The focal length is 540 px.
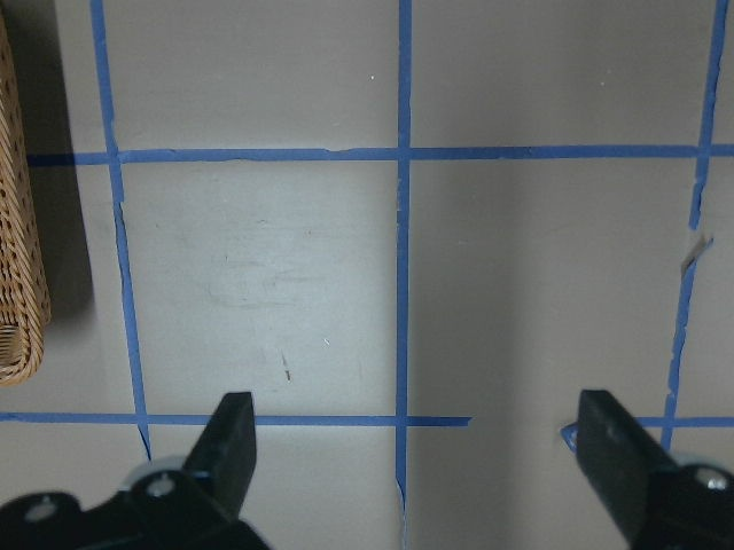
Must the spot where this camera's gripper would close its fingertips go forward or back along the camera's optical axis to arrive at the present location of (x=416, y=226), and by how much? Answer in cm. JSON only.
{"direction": "forward", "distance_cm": 28.9}

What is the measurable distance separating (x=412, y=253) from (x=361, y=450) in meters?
0.19

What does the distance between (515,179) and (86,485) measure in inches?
19.17

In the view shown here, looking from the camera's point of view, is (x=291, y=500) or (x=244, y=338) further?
(x=291, y=500)

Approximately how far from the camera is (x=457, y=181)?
1.438 ft

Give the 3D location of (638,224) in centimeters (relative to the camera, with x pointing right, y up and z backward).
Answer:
(21.5, 4.1, -44.1)

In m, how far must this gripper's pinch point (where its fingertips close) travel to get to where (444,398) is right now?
0.34

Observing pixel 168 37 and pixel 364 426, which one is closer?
pixel 168 37

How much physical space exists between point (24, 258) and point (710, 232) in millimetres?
541

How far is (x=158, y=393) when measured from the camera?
19.24 inches

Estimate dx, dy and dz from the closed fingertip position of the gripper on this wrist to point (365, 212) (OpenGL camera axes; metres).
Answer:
(-0.021, 0.089, -0.287)

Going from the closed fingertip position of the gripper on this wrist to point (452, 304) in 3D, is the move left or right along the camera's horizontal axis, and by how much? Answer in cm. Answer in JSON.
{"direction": "right", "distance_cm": 5.4}

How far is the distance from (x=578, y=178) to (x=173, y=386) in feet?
1.30

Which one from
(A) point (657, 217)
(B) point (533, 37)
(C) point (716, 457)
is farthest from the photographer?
(C) point (716, 457)

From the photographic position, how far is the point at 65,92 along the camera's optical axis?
1.413ft

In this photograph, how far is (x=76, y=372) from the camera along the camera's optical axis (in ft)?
1.59

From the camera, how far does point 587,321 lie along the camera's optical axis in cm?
46.1

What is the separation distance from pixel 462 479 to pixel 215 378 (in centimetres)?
24.6

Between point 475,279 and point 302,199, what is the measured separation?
0.16 metres

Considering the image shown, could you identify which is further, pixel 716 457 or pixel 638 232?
pixel 716 457

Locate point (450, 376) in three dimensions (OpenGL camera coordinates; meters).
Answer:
(0.065, -0.092, -0.477)

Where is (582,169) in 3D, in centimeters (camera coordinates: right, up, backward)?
(16.6, 8.4, -43.3)

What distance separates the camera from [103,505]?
10.2cm

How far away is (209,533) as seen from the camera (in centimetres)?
7.9

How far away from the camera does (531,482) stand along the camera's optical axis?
498mm

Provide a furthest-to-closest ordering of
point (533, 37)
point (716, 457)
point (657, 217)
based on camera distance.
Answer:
point (716, 457) → point (657, 217) → point (533, 37)

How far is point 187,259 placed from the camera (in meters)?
0.46
